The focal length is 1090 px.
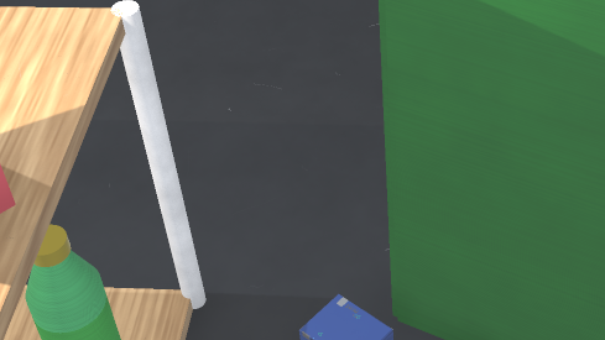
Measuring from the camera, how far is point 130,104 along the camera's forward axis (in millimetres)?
1218

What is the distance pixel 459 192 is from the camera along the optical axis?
81.5 cm

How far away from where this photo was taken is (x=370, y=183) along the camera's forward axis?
43.21 inches

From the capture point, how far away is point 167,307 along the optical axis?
987 millimetres

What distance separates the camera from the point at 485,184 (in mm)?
794

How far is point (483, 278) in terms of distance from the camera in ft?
2.847

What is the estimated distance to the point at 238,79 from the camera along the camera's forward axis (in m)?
1.234

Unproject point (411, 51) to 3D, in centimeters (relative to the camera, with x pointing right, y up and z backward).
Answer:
(7.5, 8.2, -74.6)

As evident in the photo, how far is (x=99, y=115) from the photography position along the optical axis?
120.9 centimetres

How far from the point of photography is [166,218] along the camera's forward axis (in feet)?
3.020
